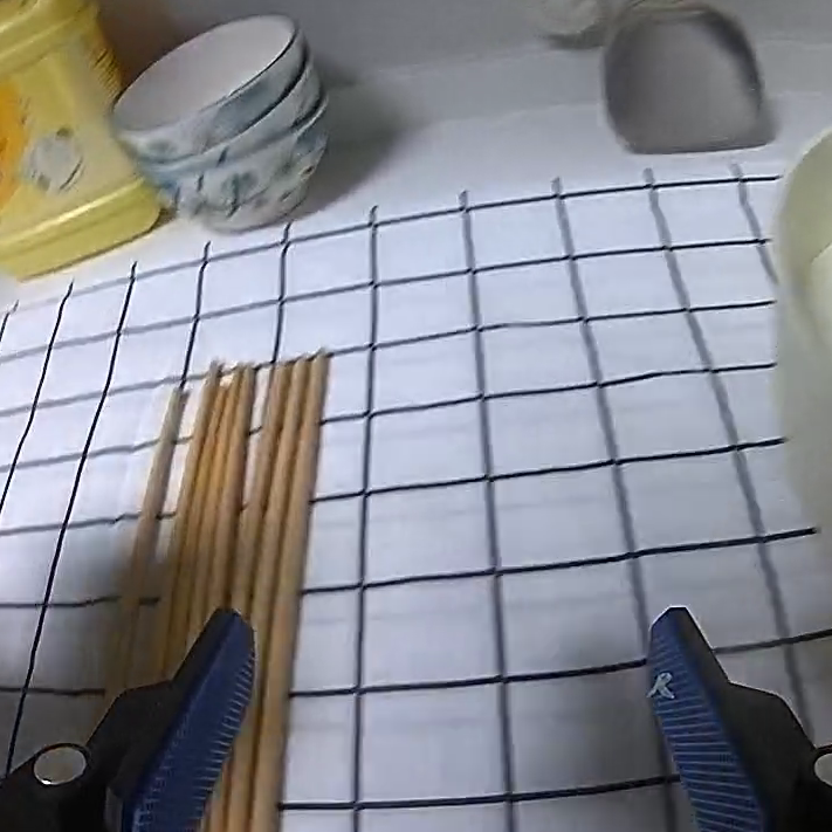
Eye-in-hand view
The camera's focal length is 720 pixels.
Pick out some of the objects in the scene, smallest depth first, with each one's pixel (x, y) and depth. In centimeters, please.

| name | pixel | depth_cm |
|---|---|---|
| wooden chopstick | [121, 672] | 24.0 |
| white patterned bowl | [306, 96] | 35.1 |
| white patterned bowl | [245, 191] | 35.9 |
| white patterned bowl | [207, 91] | 36.9 |

